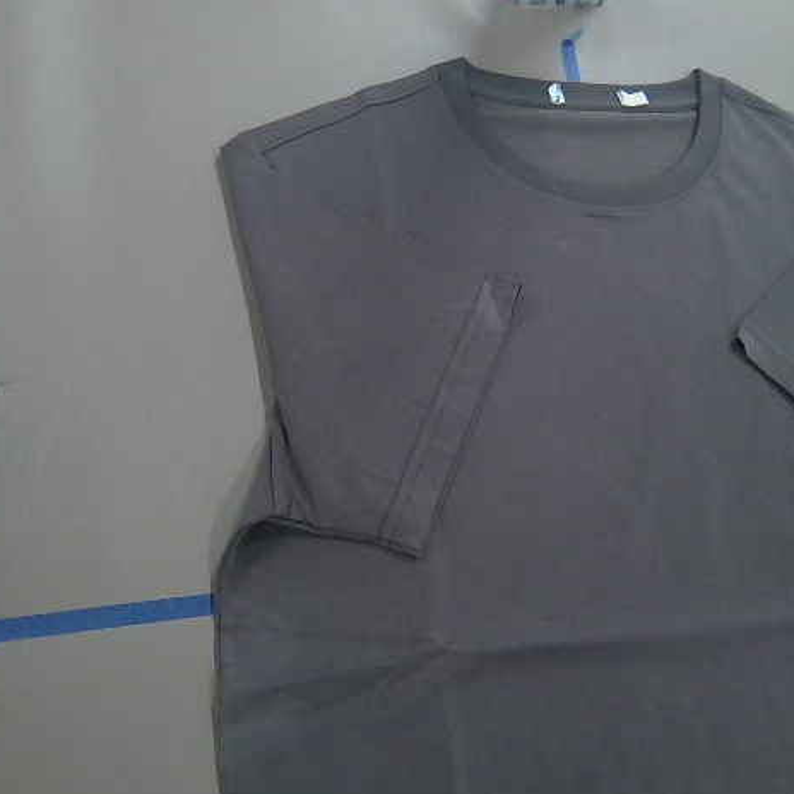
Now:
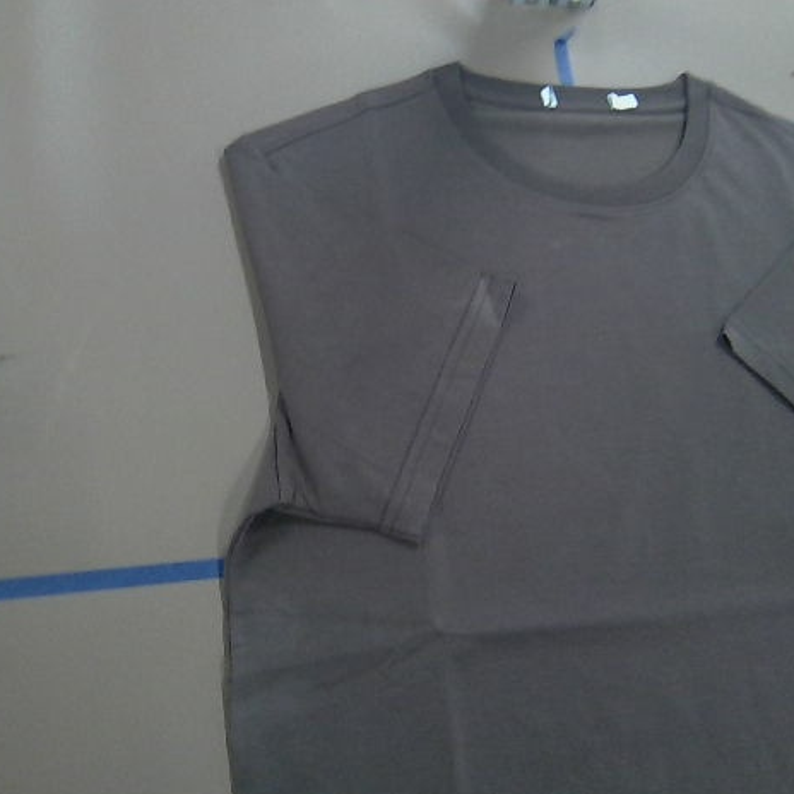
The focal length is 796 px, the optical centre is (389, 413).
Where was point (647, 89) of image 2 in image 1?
[658, 86]
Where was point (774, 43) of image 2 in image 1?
[788, 35]
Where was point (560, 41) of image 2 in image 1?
[568, 41]
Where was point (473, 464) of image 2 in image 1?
[476, 480]
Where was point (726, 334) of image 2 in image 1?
[740, 338]
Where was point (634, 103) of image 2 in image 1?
[644, 100]
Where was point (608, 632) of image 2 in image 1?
[617, 652]
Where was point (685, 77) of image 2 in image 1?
[697, 74]
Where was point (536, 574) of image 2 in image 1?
[542, 593]
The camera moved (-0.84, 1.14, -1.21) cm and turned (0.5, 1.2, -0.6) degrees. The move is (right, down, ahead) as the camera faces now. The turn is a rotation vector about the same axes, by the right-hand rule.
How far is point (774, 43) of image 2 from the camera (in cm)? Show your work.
In image 1: (788, 35)
Lens distortion: small
Without the rotation = (788, 35) rotated by (-0.5, -1.2, 0.6) degrees = (770, 51)
Parallax in y = 51 − 43 = 8 px, too small to triangulate
Depth ≈ 59.5 cm
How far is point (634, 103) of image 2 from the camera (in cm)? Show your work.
In image 1: (644, 100)
Lens distortion: small
Without the rotation = (644, 100) rotated by (-0.5, -1.2, 0.6) degrees = (628, 113)
Parallax in y = 113 − 103 = 10 px
Pixels from centre = 113 − 413 = -300 px
Depth = (focal length × move down − pixels from centre × move ahead) / parallax = (796 × 1.14 − (-300) × (-1.21)) / 10 = (907.44 − 363) / 10 = 544.44 / 10 = 54.4 cm
